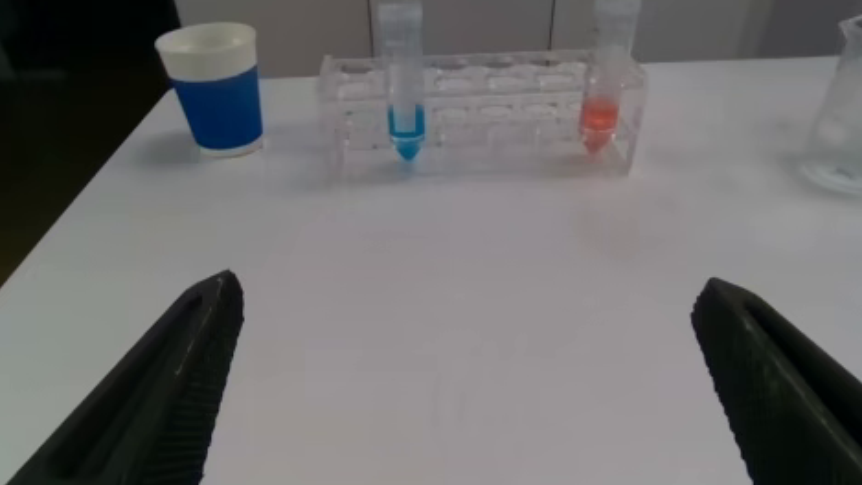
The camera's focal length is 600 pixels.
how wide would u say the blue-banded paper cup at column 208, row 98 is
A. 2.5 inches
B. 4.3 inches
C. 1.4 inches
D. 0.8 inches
A. 2.5 inches

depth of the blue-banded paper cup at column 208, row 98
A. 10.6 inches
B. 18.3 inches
B. 18.3 inches

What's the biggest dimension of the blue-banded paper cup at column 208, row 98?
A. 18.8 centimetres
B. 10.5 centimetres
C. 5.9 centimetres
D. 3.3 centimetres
B. 10.5 centimetres

